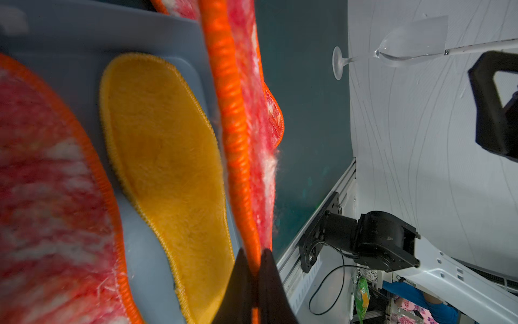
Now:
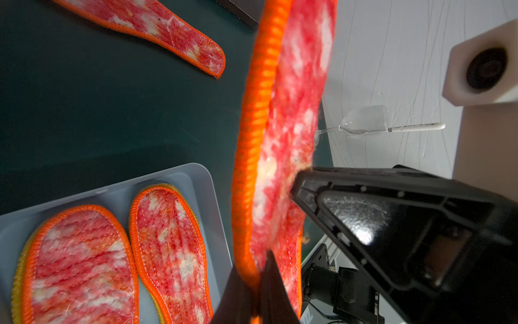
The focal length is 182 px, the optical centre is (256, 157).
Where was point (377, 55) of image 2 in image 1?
out of view
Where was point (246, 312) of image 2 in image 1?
on the gripper
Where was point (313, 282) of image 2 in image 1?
[329, 228]
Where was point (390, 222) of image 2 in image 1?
moved
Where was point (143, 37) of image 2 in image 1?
out of view
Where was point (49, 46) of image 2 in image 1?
out of view
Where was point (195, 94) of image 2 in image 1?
out of view
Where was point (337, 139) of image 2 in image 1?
[358, 78]
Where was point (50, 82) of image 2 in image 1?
out of view
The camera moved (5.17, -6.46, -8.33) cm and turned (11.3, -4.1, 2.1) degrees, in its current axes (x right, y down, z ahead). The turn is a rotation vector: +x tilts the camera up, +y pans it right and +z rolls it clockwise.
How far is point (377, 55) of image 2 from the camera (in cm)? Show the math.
Same point in image 1: out of view, so can't triangulate
Depth ≈ 51.5 cm
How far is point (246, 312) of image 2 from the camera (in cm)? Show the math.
Same point in image 1: it moves with the camera, so can't triangulate
Depth ≈ 5.9 cm
